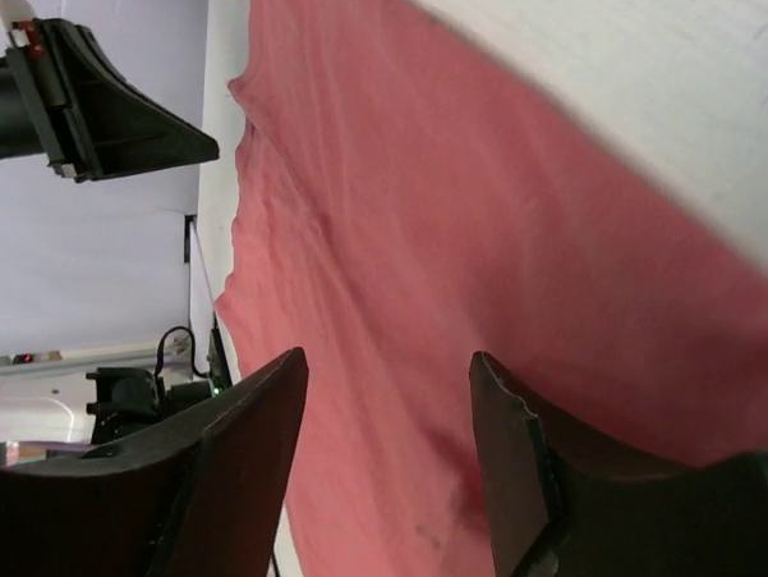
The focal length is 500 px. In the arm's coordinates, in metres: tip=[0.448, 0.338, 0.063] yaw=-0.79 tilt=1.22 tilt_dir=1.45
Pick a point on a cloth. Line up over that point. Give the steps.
Cloth: pixel (430, 218)
Spot straight below the gripper: (486, 352)
Offset right in the image ~ -0.032 m
Offset up in the image ~ 0.047 m
Image right, in the arm's axes = (cos(yaw), sin(yaw)) = (cos(-0.79), sin(-0.79)) = (0.704, -0.710)
Image up, in the arm's axes = (-sin(yaw), cos(yaw)) = (0.710, 0.704)
Move = offset right * image right + offset up * image up = -0.032 * (0.704, -0.710) + 0.047 * (0.710, 0.704) = (0.011, 0.056) m
Target = tip + move = (0.448, 0.338) + (0.011, 0.056) = (0.459, 0.394) m
Distance to move = sqrt(0.011**2 + 0.056**2) = 0.057 m
Lined up before the move (within 0.02 m)? 0.057 >= 0.02, so no
